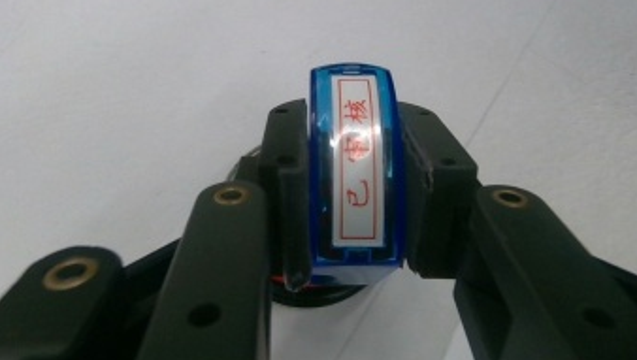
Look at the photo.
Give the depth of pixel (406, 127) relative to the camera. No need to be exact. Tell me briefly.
Maybe 104 millimeters.
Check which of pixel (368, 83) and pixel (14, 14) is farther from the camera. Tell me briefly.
Pixel (14, 14), by depth.
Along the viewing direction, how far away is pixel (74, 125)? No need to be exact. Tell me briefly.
172 millimeters from the camera.
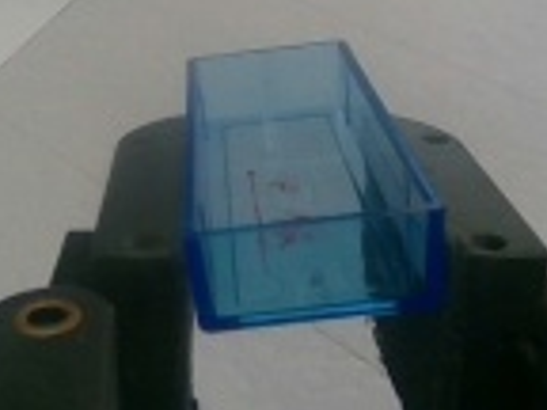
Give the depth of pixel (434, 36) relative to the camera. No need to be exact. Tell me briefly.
Maybe 255 millimeters.
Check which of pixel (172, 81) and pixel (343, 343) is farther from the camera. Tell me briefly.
Pixel (172, 81), by depth.
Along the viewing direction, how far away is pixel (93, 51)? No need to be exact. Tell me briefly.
269 millimeters from the camera.
